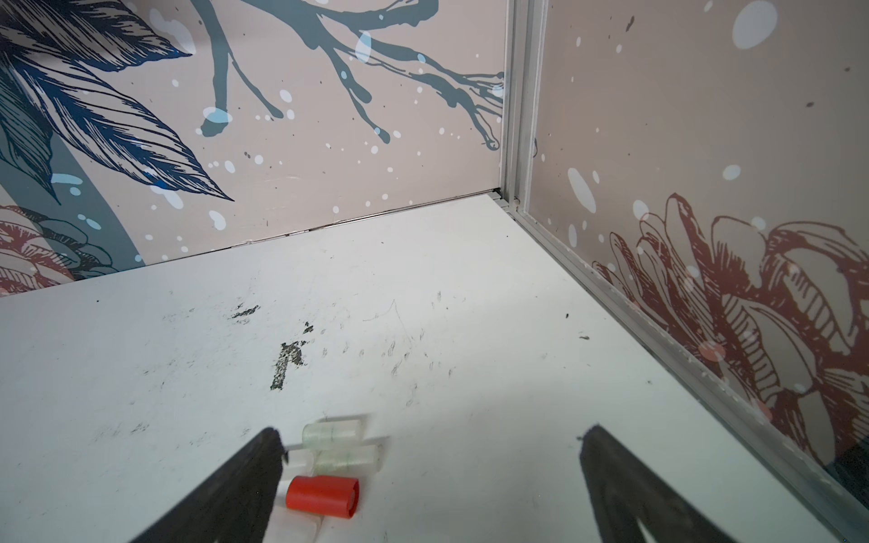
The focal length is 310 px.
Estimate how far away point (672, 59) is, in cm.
23.8
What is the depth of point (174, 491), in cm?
19.2
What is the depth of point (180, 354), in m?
0.28
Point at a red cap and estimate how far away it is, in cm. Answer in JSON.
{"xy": [324, 494], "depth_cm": 17.1}
